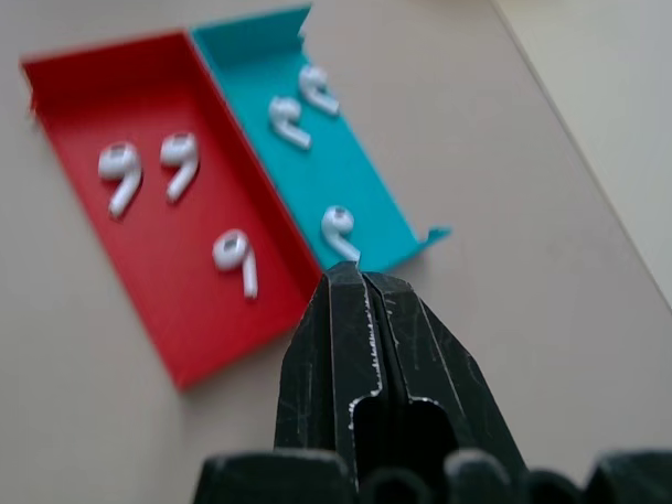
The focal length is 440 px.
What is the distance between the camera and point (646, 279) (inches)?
11.8
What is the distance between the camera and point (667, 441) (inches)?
10.2
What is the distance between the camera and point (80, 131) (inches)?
7.9
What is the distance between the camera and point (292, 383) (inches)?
2.4
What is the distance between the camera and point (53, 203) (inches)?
7.5
